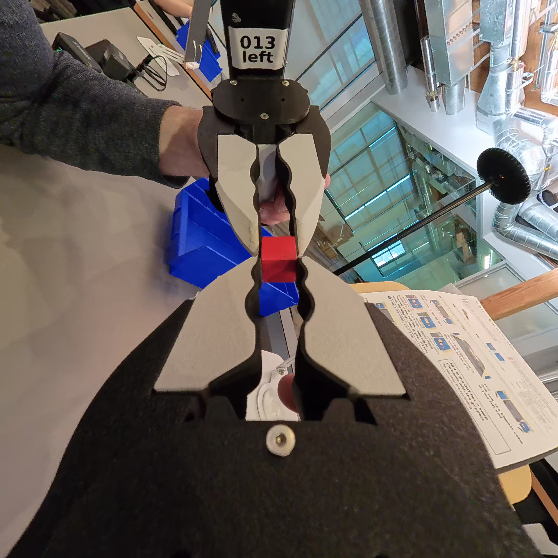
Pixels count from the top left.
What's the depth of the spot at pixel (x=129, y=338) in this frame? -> About 0.298m
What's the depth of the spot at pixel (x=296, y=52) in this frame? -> About 4.059m
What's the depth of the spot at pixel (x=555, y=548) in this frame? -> About 2.272m
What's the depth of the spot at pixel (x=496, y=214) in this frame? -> About 2.929m
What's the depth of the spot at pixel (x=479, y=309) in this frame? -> About 0.541m
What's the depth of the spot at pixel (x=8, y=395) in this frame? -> About 0.195m
